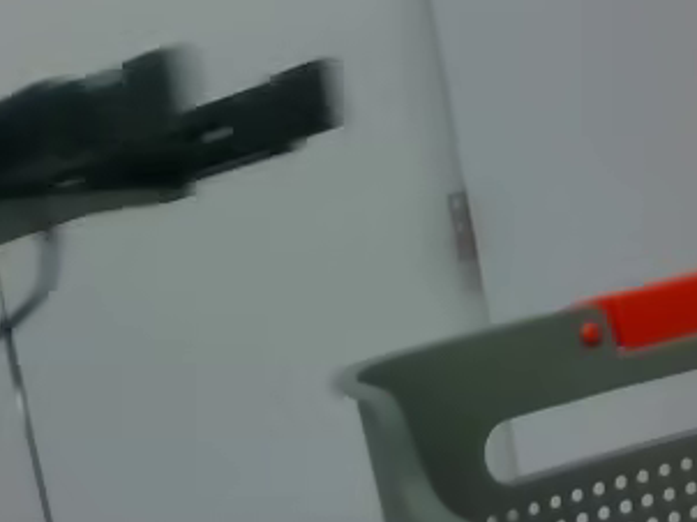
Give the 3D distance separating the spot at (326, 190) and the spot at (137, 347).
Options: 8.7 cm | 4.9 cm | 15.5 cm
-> 15.5 cm
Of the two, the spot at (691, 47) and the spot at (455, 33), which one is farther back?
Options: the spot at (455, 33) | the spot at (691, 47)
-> the spot at (455, 33)
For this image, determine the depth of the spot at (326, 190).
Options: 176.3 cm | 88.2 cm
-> 88.2 cm
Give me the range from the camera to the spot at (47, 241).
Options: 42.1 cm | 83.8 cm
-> 83.8 cm
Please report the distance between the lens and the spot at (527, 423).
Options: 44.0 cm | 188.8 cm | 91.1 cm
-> 91.1 cm
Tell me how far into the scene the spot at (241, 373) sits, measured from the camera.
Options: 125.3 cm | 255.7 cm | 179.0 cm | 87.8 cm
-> 87.8 cm
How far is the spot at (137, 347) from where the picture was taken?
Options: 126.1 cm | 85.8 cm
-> 85.8 cm
